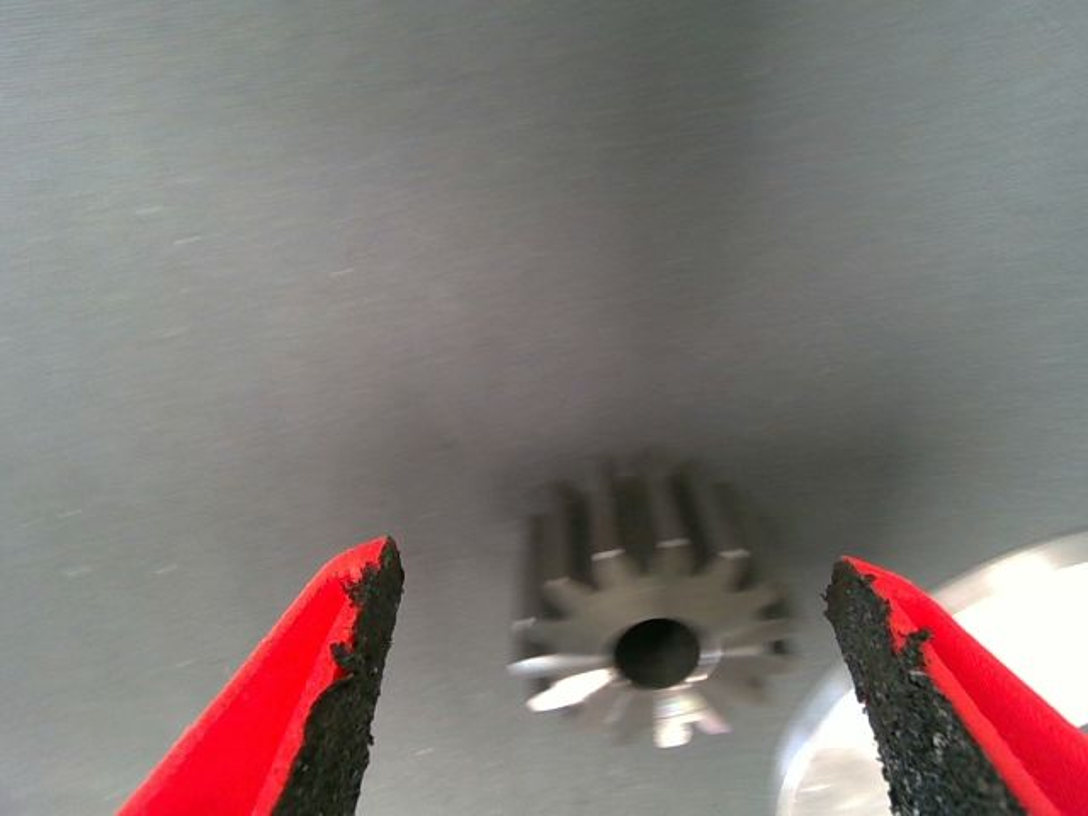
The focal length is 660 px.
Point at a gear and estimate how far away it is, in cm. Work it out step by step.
Location: (648, 629)
Endpoints: (636, 736), (682, 471)
Apparent size = √((682 - 636)² + (736 - 471)²) = 269 px
True size ≈ 4.2 cm
Depth = focal length · true size / apparent size = 660 · 4.2 / 269 = 10.3 cm
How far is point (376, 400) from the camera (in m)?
0.10
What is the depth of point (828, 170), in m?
0.09
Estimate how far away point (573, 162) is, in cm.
8.5
